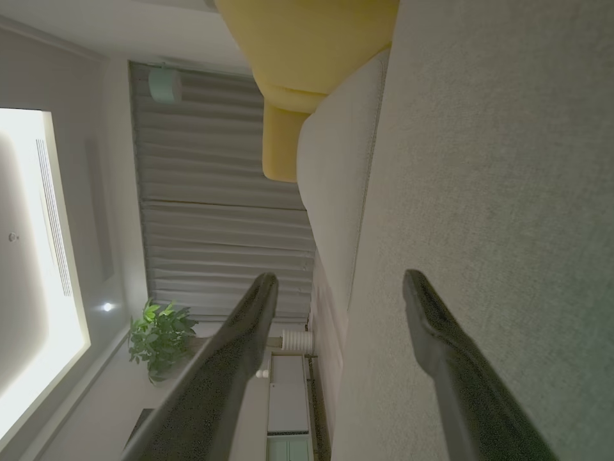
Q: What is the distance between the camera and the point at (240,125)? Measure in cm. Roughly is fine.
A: Around 363 centimetres.
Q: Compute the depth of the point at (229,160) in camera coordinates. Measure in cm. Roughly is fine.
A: Around 372 centimetres.
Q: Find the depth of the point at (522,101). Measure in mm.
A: Around 143 millimetres.
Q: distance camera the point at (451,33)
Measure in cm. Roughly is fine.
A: Around 22 centimetres.
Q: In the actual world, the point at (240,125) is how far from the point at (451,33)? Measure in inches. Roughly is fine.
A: Around 144 inches.
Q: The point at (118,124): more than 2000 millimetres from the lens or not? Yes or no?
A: Yes.
